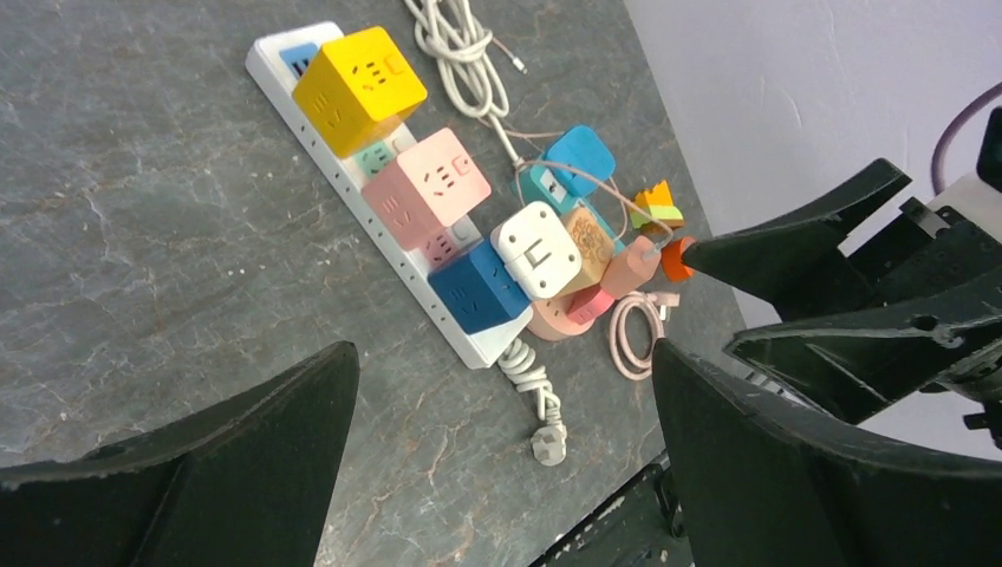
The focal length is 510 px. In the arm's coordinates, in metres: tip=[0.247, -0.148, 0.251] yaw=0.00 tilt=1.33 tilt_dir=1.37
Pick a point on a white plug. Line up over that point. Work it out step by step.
White plug: at (531, 239)
Where the gripper would land: (265, 425)
Offset right in the picture ≈ 0.133 m
Offset up in the picture ≈ 0.132 m
Picture right, in the arm's axes = (cos(yaw), sin(yaw)) = (cos(0.00), sin(0.00)) = (1.000, 0.000)
Picture up, in the arm's axes = (-sin(yaw), cos(yaw)) = (0.000, 1.000)
Move = offset right × picture right + offset up × picture up = 0.133 × (1.000, 0.000) + 0.132 × (0.000, 1.000) = (0.133, 0.132) m
New position = tip + move = (0.247, -0.148) + (0.133, 0.132) = (0.380, -0.016) m
Distance to move = √(0.133² + 0.132²) = 0.187 m
Lined up before moving (within 0.02 m)? 0.187 ≥ 0.02, so no
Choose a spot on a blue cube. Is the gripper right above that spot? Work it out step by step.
Blue cube: at (485, 300)
Where the gripper would land: (265, 425)
Offset right in the picture ≈ 0.118 m
Offset up in the picture ≈ 0.091 m
Picture right, in the arm's axes = (cos(yaw), sin(yaw)) = (cos(0.00), sin(0.00)) = (1.000, 0.000)
Picture up, in the arm's axes = (-sin(yaw), cos(yaw)) = (0.000, 1.000)
Move = offset right × picture right + offset up × picture up = 0.118 × (1.000, 0.000) + 0.091 × (0.000, 1.000) = (0.118, 0.091) m
New position = tip + move = (0.247, -0.148) + (0.118, 0.091) = (0.365, -0.057) m
Distance to move = √(0.118² + 0.091²) = 0.149 m
Lined up (within 0.02 m)? 0.149 ≥ 0.02, so no
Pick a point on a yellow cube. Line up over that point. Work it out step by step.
Yellow cube: at (359, 91)
Where the gripper would land: (265, 425)
Offset right in the picture ≈ 0.000 m
Offset up in the picture ≈ 0.205 m
Picture right, in the arm's axes = (cos(yaw), sin(yaw)) = (cos(0.00), sin(0.00)) = (1.000, 0.000)
Picture up, in the arm's axes = (-sin(yaw), cos(yaw)) = (0.000, 1.000)
Move = offset right × picture right + offset up × picture up = 0.000 × (1.000, 0.000) + 0.205 × (0.000, 1.000) = (0.000, 0.205) m
New position = tip + move = (0.247, -0.148) + (0.000, 0.205) = (0.247, 0.057) m
Distance to move = √(0.000² + 0.205²) = 0.205 m
Lined up before moving (within 0.02 m)? 0.205 ≥ 0.02, so no
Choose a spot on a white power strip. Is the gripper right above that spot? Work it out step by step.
White power strip: at (477, 347)
Where the gripper would land: (265, 425)
Offset right in the picture ≈ 0.145 m
Offset up in the picture ≈ 0.069 m
Picture right, in the arm's axes = (cos(yaw), sin(yaw)) = (cos(0.00), sin(0.00)) = (1.000, 0.000)
Picture up, in the arm's axes = (-sin(yaw), cos(yaw)) = (0.000, 1.000)
Move = offset right × picture right + offset up × picture up = 0.145 × (1.000, 0.000) + 0.069 × (0.000, 1.000) = (0.145, 0.069) m
New position = tip + move = (0.247, -0.148) + (0.145, 0.069) = (0.392, -0.079) m
Distance to move = √(0.145² + 0.069²) = 0.161 m
Lined up (within 0.02 m)? 0.161 ≥ 0.02, so no
